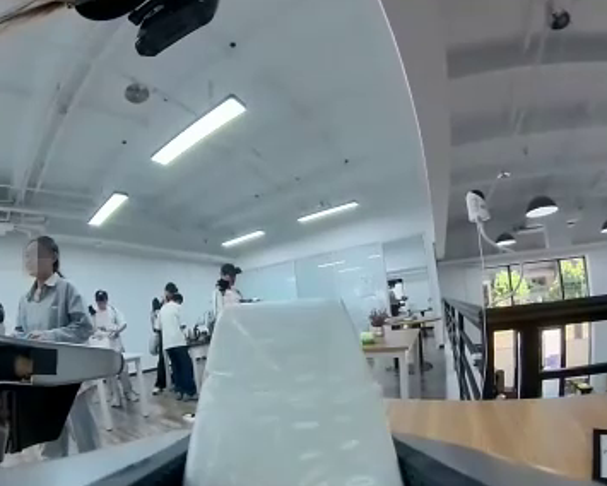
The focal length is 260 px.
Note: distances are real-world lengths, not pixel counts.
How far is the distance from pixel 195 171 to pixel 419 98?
12.723 ft

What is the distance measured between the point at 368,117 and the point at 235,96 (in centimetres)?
224.4

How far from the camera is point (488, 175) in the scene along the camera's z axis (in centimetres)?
467.3

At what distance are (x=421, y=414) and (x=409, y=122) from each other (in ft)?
13.54

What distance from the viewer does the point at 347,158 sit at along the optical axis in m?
4.65

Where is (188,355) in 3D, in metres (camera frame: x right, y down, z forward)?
(-1.561, 1.454, 3.062)

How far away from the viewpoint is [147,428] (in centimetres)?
191.7

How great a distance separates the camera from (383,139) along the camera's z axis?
4.17 metres

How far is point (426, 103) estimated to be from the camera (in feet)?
4.59

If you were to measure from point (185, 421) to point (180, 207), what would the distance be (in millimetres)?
4494

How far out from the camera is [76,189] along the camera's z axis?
12.296ft

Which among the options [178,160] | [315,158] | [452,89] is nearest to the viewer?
[452,89]

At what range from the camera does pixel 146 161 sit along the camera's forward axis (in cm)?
373.5

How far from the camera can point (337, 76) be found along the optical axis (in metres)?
2.91

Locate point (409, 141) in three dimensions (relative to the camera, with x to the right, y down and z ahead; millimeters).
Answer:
(1728, -1731, 4204)

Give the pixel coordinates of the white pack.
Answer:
[288, 437]

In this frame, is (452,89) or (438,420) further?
(452,89)

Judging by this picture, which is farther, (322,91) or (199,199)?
(199,199)
